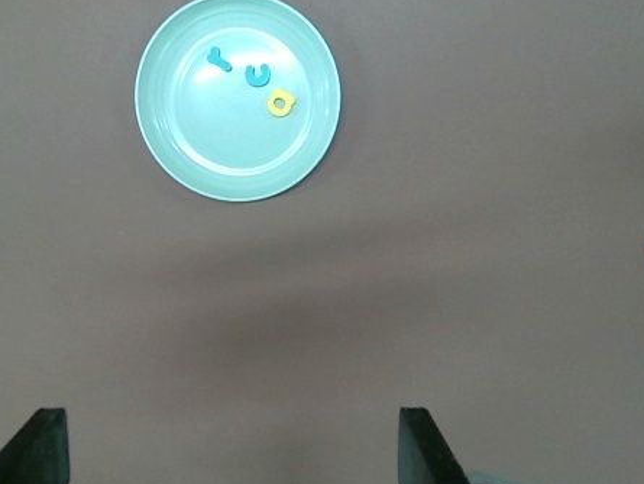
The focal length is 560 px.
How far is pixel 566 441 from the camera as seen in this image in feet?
2.145

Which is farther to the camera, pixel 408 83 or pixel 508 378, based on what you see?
pixel 508 378

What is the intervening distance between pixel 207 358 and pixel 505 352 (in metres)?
0.320

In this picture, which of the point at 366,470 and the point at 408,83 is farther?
the point at 366,470

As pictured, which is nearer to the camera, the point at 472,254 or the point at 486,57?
the point at 486,57

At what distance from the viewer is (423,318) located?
611mm

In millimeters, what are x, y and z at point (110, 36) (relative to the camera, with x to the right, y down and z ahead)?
(-209, -202, 526)

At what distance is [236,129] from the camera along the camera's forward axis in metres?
0.547

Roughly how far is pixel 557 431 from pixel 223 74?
524 mm

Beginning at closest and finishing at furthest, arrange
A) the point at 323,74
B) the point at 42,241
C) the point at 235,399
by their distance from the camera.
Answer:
the point at 323,74, the point at 42,241, the point at 235,399

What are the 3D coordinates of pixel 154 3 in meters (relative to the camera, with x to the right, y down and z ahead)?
(-0.164, -0.233, 0.521)

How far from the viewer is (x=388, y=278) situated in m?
0.600

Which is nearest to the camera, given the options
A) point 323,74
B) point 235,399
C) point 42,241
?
point 323,74

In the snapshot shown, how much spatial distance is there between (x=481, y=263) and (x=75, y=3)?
19.13 inches

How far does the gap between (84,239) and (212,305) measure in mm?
151

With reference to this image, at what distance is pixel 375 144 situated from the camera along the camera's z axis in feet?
1.859

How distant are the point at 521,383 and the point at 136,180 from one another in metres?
0.464

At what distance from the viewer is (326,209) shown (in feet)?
1.898

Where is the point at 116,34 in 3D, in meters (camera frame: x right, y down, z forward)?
(-0.203, -0.205, 0.525)

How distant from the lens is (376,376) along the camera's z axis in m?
0.624

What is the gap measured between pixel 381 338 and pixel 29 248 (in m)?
0.386

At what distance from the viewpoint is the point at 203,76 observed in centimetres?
53.3

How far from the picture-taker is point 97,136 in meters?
0.547
